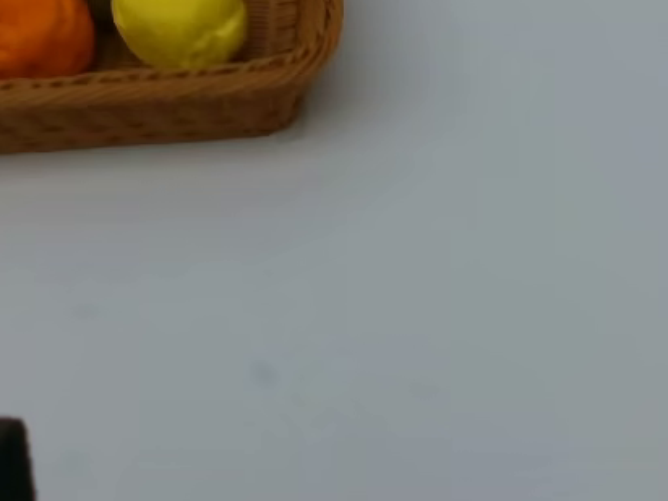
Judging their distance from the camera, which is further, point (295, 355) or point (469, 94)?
point (469, 94)

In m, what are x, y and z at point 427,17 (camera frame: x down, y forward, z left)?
(-0.147, 0.616, -0.059)

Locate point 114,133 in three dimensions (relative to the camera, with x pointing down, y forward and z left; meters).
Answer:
(-0.065, 0.550, 0.122)

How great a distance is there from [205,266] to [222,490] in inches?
4.85

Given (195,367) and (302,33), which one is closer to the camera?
(195,367)

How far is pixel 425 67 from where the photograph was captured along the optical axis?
586mm

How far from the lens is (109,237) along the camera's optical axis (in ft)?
1.709

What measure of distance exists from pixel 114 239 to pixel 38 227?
0.143 feet

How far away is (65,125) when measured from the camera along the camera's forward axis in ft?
1.772

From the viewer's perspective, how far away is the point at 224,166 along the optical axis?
547mm

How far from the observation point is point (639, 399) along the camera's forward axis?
43.1cm

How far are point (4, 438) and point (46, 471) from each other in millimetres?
344

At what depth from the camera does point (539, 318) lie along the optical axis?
46.2 cm

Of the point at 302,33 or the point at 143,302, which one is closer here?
the point at 143,302

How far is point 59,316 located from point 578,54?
32.9 cm

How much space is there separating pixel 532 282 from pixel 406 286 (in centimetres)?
6.1

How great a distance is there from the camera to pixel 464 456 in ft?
1.383

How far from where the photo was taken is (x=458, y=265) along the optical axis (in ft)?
1.598

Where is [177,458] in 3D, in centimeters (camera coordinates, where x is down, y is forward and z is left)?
(8.9, 43.4, 6.7)

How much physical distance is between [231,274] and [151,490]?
117 mm

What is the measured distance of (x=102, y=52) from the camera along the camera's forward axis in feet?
2.007
